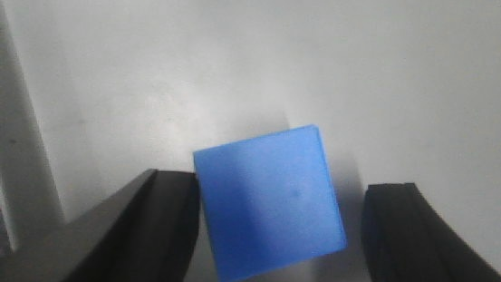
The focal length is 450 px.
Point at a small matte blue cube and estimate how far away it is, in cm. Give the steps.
Location: (270, 207)
Edges: (254, 138), (284, 265)
Apparent size = √((284 - 254)² + (265 - 138)²) = 130 px
Physical size ≈ 3.5 cm
Distance = focal length × physical size / apparent size = 450 × 3.5 / 130 = 12.1 cm
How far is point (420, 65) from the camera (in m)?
0.182
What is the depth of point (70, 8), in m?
0.148
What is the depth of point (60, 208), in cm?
13.8
